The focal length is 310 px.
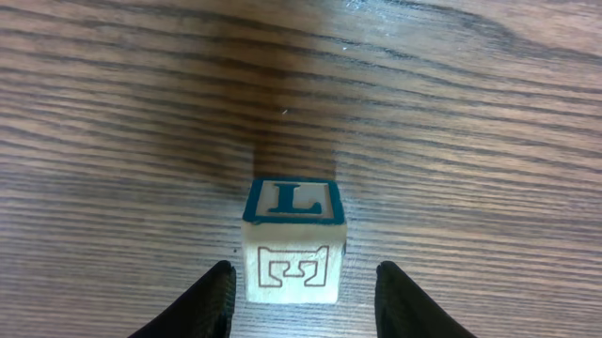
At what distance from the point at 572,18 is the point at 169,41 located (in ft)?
0.400

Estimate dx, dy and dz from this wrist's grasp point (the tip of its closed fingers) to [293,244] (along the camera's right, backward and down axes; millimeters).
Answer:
(-2, 9, -13)

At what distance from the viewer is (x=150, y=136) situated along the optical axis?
10.4cm

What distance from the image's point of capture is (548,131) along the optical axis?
10.6cm

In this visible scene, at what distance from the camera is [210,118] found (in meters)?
0.102

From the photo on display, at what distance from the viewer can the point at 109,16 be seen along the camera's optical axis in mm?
89

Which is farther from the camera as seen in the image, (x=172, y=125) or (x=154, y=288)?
(x=154, y=288)

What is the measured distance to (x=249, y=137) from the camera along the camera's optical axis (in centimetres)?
10.4

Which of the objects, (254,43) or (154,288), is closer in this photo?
(254,43)

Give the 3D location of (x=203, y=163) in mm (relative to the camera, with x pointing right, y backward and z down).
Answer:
(-35, -108, -2)

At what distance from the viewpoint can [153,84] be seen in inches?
3.81

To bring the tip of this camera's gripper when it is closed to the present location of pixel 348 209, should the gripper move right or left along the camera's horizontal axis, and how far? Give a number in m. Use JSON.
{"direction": "right", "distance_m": 0.019}

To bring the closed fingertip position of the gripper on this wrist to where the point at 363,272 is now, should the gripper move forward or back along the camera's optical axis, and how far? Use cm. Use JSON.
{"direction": "forward", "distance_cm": 3.4}

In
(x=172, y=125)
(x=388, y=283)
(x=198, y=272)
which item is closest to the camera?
(x=388, y=283)

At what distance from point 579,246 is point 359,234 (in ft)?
0.305

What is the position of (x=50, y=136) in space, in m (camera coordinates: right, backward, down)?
(-0.086, -0.103, -0.011)

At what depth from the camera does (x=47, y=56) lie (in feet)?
0.304

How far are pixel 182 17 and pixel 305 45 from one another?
0.037 metres

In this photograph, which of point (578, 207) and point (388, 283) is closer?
point (388, 283)

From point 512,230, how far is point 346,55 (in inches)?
3.81

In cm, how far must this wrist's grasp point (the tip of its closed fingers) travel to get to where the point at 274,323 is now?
5.9

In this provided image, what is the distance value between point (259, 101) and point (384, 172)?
5.1 centimetres

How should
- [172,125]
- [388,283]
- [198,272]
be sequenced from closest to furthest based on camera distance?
[388,283] < [172,125] < [198,272]

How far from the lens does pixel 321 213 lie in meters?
0.090

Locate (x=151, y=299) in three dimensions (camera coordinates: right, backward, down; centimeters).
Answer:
(-6.6, -13.3, 5.7)

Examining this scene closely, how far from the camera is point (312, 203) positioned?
94mm

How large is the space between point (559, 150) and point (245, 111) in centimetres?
11.2
